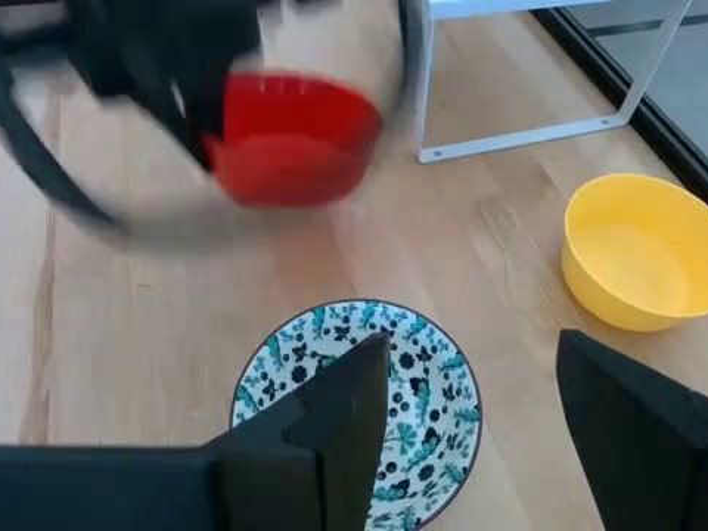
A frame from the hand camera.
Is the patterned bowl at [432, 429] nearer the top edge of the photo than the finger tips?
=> no
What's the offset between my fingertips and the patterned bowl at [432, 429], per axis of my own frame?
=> 0.6 centimetres left / 11.9 centimetres down / 11.9 centimetres forward
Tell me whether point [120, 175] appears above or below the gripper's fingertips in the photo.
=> above
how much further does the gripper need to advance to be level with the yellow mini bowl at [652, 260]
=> about 24.6 centimetres
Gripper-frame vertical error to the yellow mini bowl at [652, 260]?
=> 6.5 centimetres down
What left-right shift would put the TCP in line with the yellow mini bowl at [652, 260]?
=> 16.2 centimetres right
